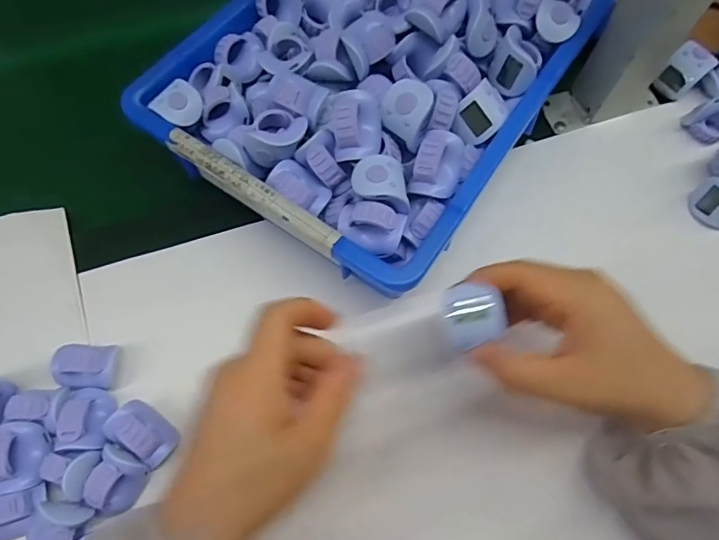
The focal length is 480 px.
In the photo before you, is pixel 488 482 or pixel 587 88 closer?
pixel 488 482

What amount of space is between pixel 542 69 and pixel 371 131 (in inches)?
5.16

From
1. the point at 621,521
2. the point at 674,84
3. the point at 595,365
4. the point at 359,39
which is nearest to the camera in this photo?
the point at 595,365

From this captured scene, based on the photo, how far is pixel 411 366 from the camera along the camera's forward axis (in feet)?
1.123

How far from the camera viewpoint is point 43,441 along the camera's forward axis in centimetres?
28.5

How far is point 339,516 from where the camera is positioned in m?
0.308

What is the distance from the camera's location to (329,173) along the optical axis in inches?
12.70

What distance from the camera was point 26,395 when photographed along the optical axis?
0.286m

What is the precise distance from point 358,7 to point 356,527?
374 mm

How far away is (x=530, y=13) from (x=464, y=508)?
343 mm

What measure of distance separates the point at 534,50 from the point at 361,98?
0.451ft

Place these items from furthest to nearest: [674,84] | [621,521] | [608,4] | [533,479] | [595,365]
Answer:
[674,84], [608,4], [533,479], [621,521], [595,365]

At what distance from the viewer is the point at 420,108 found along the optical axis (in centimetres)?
31.1

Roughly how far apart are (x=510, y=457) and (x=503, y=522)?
0.138 ft

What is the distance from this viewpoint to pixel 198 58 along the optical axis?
37.9cm

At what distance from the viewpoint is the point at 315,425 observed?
0.229 meters

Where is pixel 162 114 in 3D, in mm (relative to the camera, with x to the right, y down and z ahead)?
(-136, -104, 340)

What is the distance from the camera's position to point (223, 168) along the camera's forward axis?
318mm

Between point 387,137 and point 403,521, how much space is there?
0.257 metres

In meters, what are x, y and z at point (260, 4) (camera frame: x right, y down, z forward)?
(-0.077, -0.201, 0.395)

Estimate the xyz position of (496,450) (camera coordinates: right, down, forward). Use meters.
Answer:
(0.093, 0.124, 0.317)

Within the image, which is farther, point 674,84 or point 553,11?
point 674,84

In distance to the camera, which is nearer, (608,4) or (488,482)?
(488,482)
